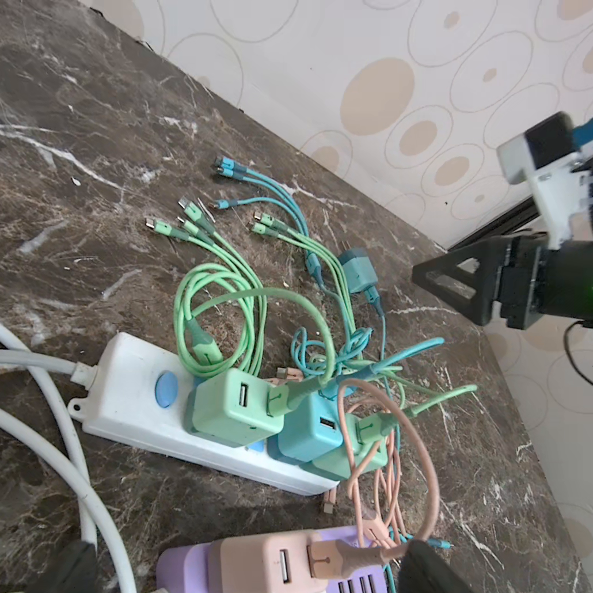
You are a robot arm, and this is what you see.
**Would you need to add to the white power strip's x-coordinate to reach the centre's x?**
Yes

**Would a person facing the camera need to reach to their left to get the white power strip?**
No

